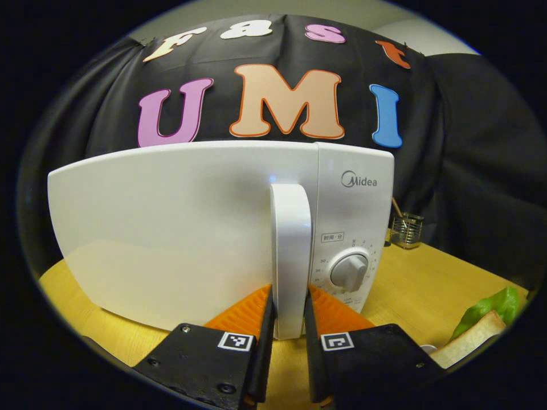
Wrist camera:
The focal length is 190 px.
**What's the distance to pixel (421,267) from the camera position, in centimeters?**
29.8 cm

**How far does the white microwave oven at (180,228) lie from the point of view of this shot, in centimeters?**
11.6 cm

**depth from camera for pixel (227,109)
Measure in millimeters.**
459 mm

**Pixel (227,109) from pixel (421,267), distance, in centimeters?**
70.6 cm

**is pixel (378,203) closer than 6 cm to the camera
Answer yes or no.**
no

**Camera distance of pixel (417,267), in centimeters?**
30.5 cm

